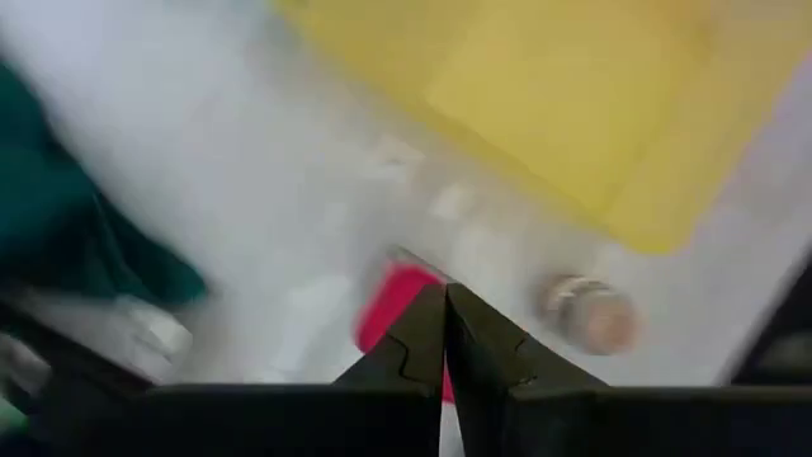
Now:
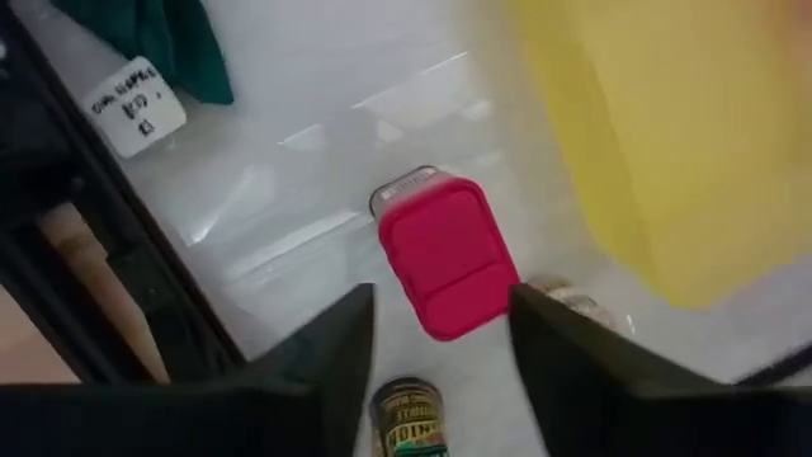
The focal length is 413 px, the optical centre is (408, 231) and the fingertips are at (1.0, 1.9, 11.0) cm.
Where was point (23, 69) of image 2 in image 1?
[57, 357]
